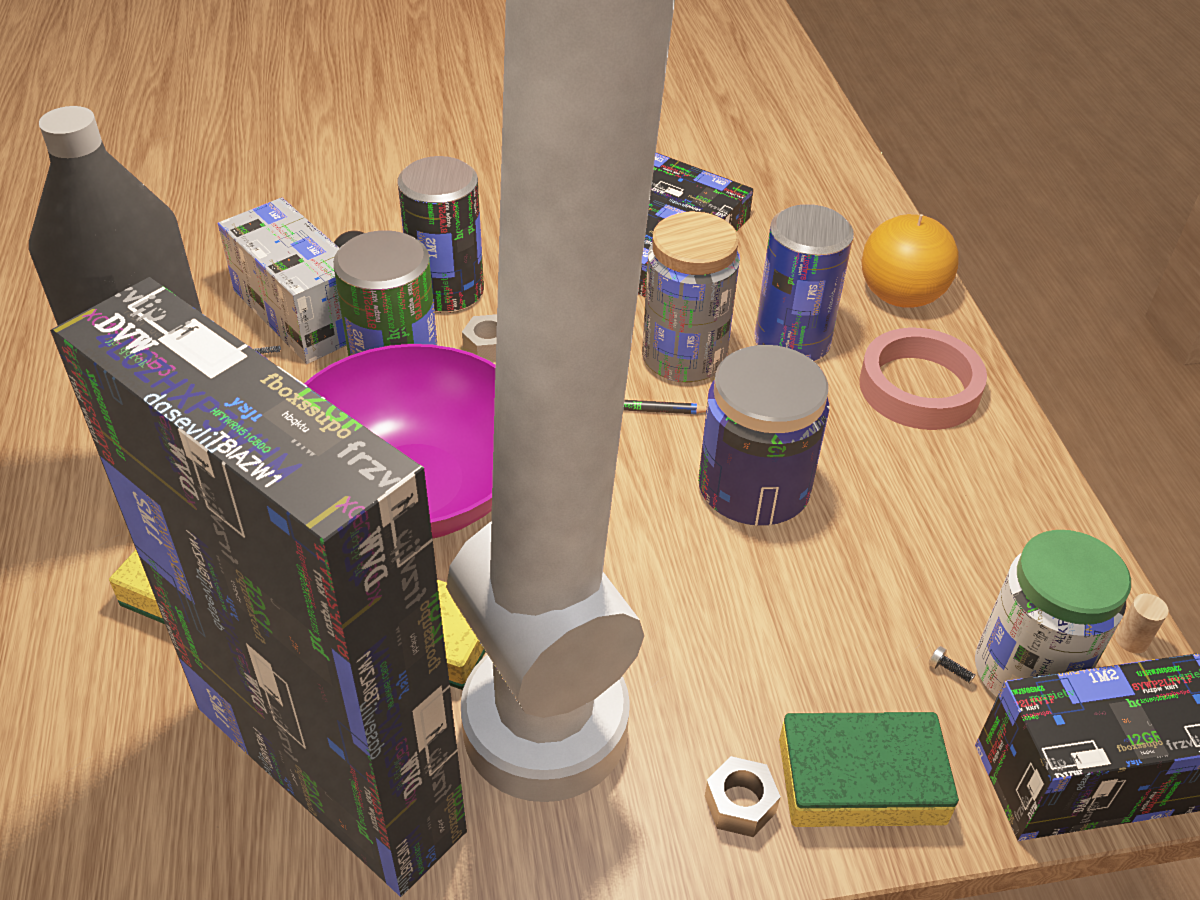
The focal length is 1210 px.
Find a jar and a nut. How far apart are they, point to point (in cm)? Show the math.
Jar: at (763, 434), depth ≈ 83.2 cm
Nut: at (749, 780), depth ≈ 74.2 cm
Gap in the image plane ≈ 21.4 cm
Depth gap = 83.2 - 74.2 = 9.0 cm
Total distance = √(gap in the image plane² + depth gap²) = √(21.4² + 9.0²) = 23.2 cm
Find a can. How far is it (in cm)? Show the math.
Location: (385, 291)
Edges: (377, 231), (391, 345)
Apparent size = √((391 - 377)² + (345 - 231)²) = 115 px
Actual size ≈ 9.1 cm
Distance = focal length · actual size / apparent size = 1210 · 9.1 / 115 = 95.7 cm
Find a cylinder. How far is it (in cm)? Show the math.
Location: (1141, 623)
Edges: (1126, 649), (1156, 597)
Apparent size = √((1156 - 1126)² + (649 - 597)²) = 60 px
Actual size ≈ 4.2 cm
Distance = focal length · actual size / apparent size = 1210 · 4.2 / 60 = 84.7 cm
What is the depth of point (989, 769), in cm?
75.6
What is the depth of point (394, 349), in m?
0.944
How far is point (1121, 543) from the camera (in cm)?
89.6
